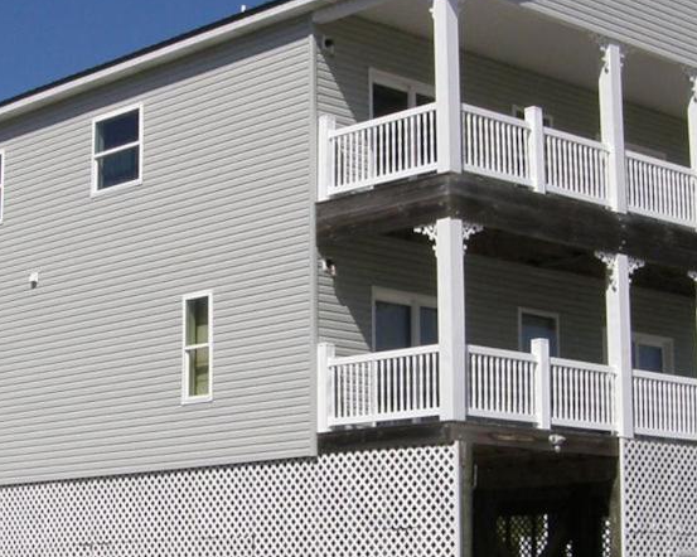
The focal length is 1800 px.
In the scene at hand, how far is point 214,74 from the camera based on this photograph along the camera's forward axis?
2479 cm

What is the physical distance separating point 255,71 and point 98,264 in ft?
13.3

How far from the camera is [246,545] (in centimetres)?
2312

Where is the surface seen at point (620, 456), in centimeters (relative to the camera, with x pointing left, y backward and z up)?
(-336, -2238, -220)

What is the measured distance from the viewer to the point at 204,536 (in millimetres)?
23774

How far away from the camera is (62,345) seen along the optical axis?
26669 mm

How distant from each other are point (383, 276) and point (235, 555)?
13.5 ft

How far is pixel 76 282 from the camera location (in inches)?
1045

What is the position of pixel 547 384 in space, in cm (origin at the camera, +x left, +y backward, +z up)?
(-240, -2186, -129)

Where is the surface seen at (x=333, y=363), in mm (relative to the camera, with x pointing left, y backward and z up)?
(189, -22400, -1057)

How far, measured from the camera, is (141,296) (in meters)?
25.4

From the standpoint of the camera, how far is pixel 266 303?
23397mm

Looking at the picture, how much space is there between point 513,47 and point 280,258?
15.2 ft

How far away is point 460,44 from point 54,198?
669cm

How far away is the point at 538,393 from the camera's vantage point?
21.8 meters

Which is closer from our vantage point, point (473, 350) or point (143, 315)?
point (473, 350)

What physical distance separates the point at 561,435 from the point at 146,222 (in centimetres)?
711

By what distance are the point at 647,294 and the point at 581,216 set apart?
4.96 meters

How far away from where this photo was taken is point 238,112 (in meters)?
24.3
